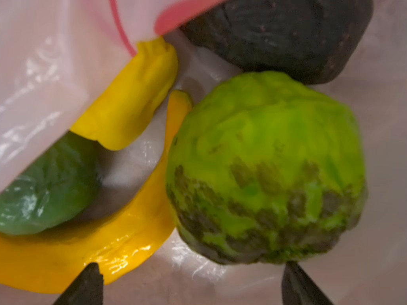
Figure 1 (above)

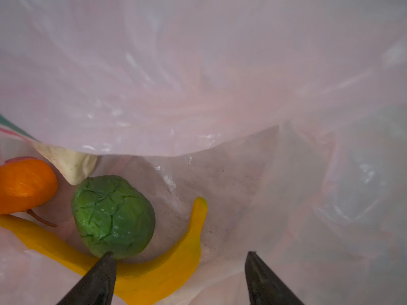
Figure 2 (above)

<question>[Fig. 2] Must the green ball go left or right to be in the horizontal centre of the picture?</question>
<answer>Right.</answer>
